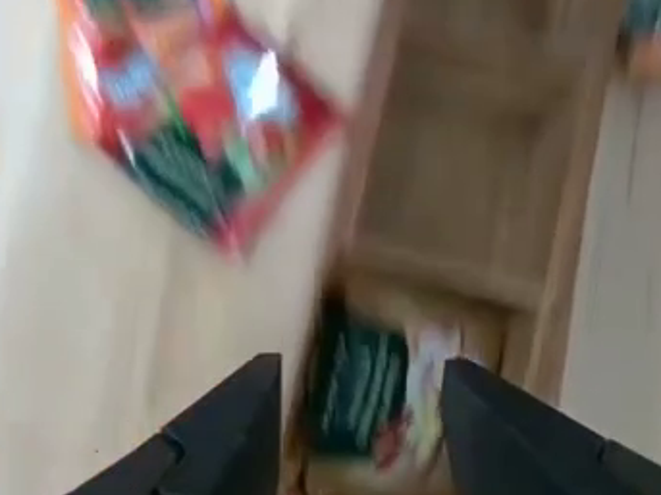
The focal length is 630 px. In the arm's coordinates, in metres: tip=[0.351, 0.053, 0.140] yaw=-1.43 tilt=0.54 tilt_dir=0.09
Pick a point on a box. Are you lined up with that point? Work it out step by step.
Box: pixel (473, 164)
Spot straight below the gripper: (347, 395)
Offset right in the image ≈ 0.053 m
Offset up in the image ≈ 0.088 m
Image right, in the arm's axes = (cos(yaw), sin(yaw)) = (cos(-1.43), sin(-1.43)) = (0.140, -0.990)
Image up, in the arm's axes = (-sin(yaw), cos(yaw)) = (0.990, 0.140)
Move = offset right × image right + offset up × image up = 0.053 × (0.140, -0.990) + 0.088 × (0.990, 0.140) = (0.095, -0.040) m
New position = tip + move = (0.351, 0.053) + (0.095, -0.040) = (0.446, 0.013) m
Distance to move = √(0.095² + (-0.040)²) = 0.103 m
Lined up (within 0.02 m)? 0.103 ≥ 0.02, so no
